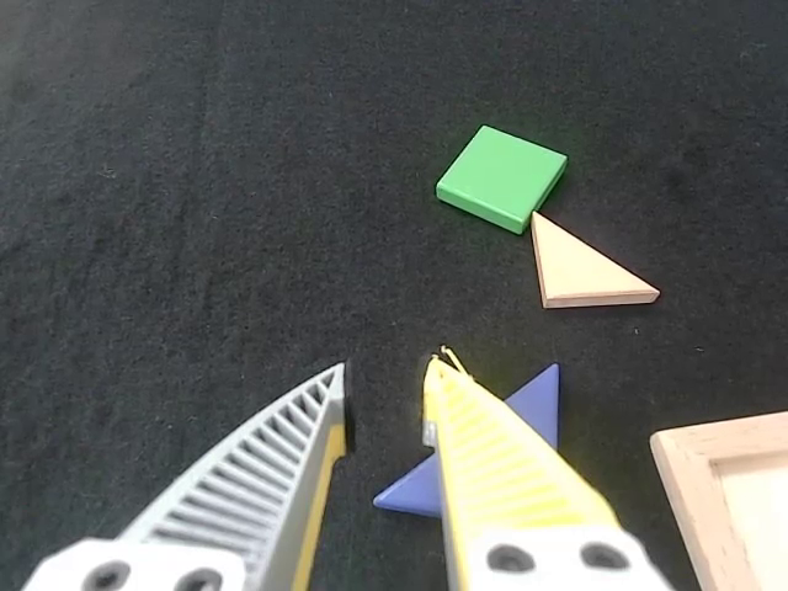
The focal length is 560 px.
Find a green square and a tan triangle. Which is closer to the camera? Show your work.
Green square: at (501, 177), depth ≈ 20.3 cm
Tan triangle: at (579, 276), depth ≈ 18.0 cm
Compare the depths: 18.0 < 20.3
Closer: tan triangle
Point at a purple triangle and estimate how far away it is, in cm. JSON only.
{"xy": [414, 493], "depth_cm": 15.2}
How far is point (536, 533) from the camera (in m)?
0.078
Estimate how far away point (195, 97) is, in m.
0.252
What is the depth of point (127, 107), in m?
0.254
